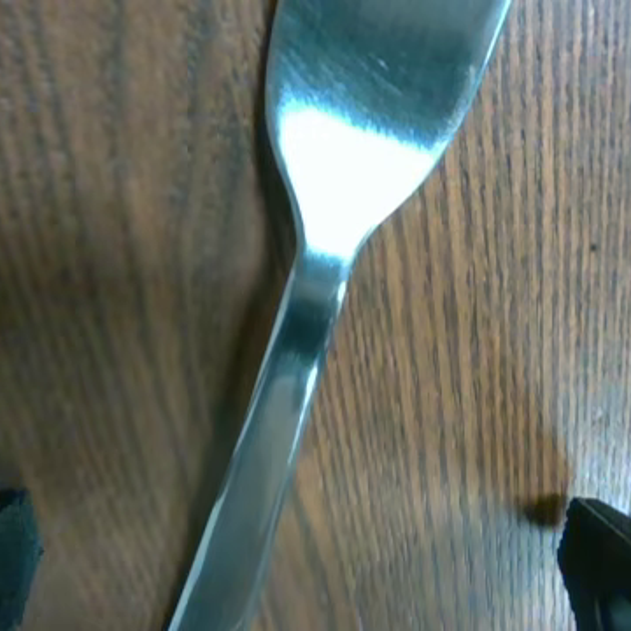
What planar move lines the claw up with the shiny metal spoon at x=375, y=60, no forward motion?

To line the gripper up with the shiny metal spoon at x=375, y=60, it should move 1.0 cm to the right and 7.0 cm up.

